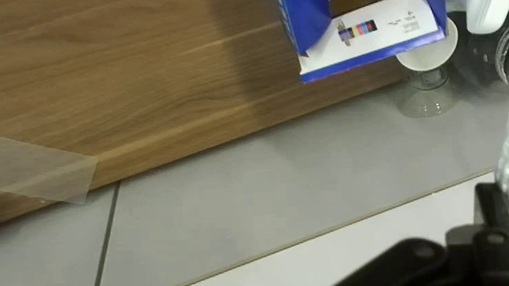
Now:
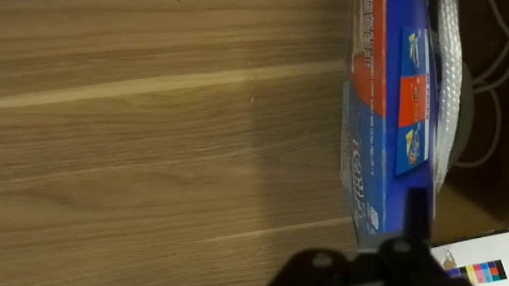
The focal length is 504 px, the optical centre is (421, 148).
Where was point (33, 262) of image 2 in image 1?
[66, 87]
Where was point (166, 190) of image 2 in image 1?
[142, 19]
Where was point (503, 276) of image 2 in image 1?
[374, 29]
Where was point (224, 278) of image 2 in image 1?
[205, 79]
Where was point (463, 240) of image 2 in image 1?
[349, 12]
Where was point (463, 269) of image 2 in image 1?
[349, 29]
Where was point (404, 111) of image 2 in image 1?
out of view
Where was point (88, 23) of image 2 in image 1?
out of view
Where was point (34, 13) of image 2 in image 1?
out of view
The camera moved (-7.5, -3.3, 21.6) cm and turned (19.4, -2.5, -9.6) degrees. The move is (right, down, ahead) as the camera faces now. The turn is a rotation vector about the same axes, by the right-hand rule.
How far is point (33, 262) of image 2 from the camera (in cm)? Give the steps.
In image 1: (66, 87)
Lens distortion: small
Corrected for the turn = (66, 87) rotated by (-19.4, 2.5, 9.6) degrees = (99, 202)
Parallax in x = 99 - 33 = 66 px
Pixels from centre = 99 - 421 = -322 px
Depth = (focal length * move right - pixels from centre * move ahead) / parallax = (504 * (-7.5) - (-322) * 21.6) / 66 = (-3780 - (-6955.2)) / 66 = 3175.2 / 66 = 48.1 cm
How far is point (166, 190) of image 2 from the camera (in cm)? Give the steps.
In image 1: (142, 19)
Lens distortion: small
Corrected for the turn = (142, 19) rotated by (-19.4, 2.5, 9.6) degrees = (191, 153)
Parallax in y = 153 - 190 = -37 px
Pixels from centre = 153 - 148 = 5 px
Depth = (focal length * move down - pixels from centre * move ahead) / parallax = (504 * (-3.3) - 5 * 21.6) / (-37) = (-1663.2 - 108) / (-37) = -1771.2 / (-37) = 47.9 cm
